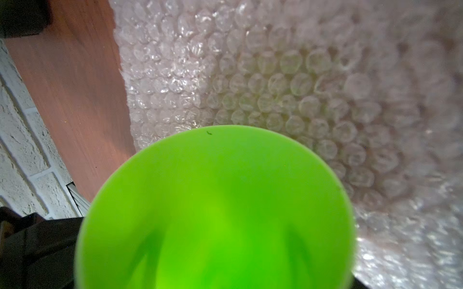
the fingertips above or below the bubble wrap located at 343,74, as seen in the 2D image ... below
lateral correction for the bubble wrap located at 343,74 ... right
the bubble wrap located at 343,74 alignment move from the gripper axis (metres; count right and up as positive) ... (0.046, 0.081)
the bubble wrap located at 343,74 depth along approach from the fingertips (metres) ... 0.006
